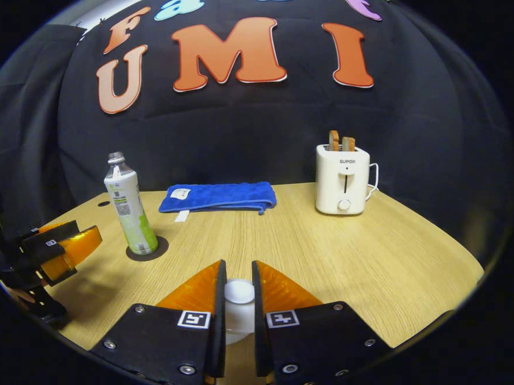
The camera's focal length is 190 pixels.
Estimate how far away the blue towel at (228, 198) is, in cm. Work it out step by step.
True span ≈ 35.7 cm
Edges: (164, 198), (275, 198)
Apparent span = 275 - 164 = 111 px
Distance from the camera = focal length · true span / apparent span = 190 · 35.7 / 111 = 61.1 cm
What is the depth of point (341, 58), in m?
0.45
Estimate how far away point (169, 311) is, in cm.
6.6
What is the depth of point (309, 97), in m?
0.55
